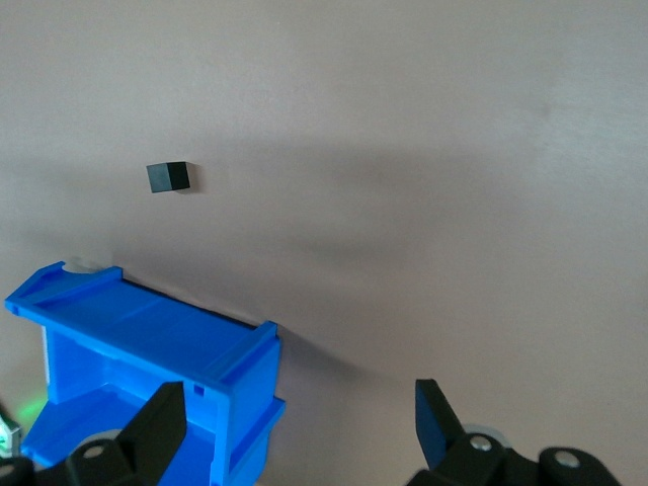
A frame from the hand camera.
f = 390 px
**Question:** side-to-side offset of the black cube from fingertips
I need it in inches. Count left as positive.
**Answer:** 7.0

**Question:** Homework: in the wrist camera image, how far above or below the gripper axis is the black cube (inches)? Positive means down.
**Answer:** -4.2

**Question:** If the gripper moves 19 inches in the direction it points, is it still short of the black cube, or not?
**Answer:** No

